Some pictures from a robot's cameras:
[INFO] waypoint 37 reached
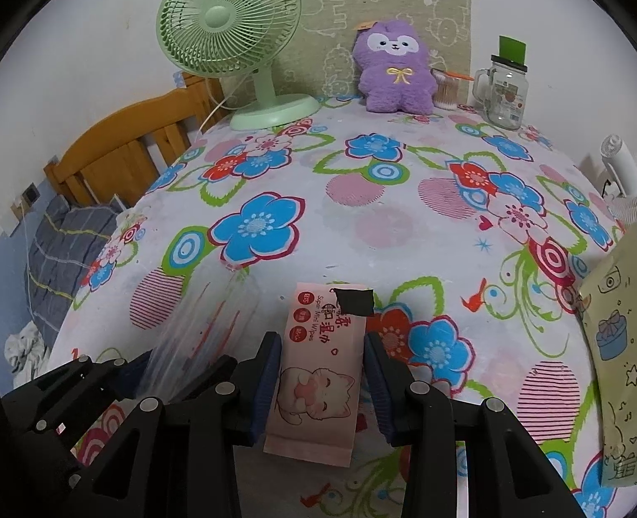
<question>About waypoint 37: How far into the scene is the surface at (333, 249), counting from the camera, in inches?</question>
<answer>7.2 inches.</answer>
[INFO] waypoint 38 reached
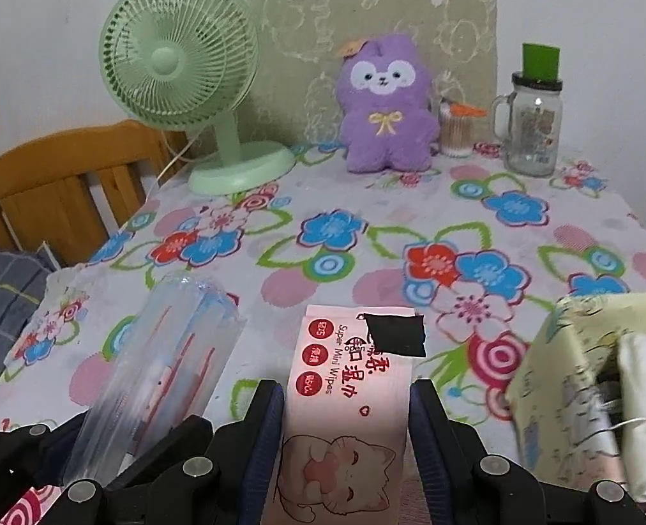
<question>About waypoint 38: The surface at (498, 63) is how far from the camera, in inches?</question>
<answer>Depth: 20.8 inches.</answer>
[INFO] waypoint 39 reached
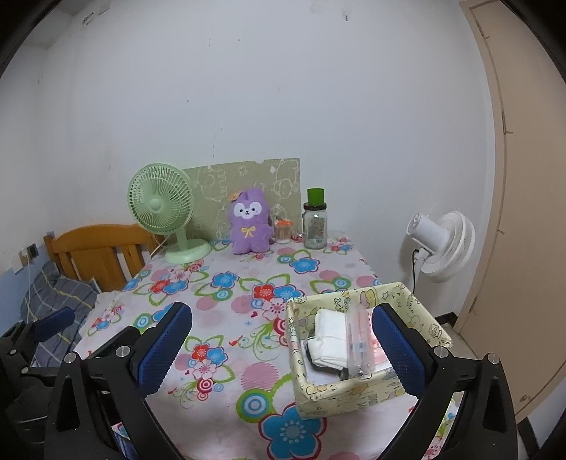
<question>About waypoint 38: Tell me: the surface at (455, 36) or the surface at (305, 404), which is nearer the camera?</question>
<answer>The surface at (305, 404) sits closer.</answer>
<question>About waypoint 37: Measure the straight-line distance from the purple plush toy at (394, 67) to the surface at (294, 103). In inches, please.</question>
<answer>It's about 7.3 inches.</answer>
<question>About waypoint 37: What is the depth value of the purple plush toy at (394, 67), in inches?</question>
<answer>Its depth is about 12.8 inches.</answer>
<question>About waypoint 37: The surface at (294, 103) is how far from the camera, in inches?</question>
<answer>Looks like 15.8 inches.</answer>
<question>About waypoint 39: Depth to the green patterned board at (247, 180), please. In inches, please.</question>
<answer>29.1 inches or so.</answer>
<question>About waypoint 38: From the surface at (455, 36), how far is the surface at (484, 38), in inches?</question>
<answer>Estimated: 1.9 inches.</answer>
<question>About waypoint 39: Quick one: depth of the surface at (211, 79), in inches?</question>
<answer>Around 23.0 inches.</answer>
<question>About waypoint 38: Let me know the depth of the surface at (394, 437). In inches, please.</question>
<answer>Estimated at 4.2 inches.</answer>
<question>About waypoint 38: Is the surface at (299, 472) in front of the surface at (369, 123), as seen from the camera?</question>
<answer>yes</answer>
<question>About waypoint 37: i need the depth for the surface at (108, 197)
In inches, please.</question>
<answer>Close to 27.5 inches.</answer>
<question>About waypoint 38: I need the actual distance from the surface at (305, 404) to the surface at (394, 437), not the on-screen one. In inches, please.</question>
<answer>It comes to 1.1 inches.</answer>
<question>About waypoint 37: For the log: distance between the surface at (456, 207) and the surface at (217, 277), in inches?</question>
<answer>Approximately 8.0 inches.</answer>
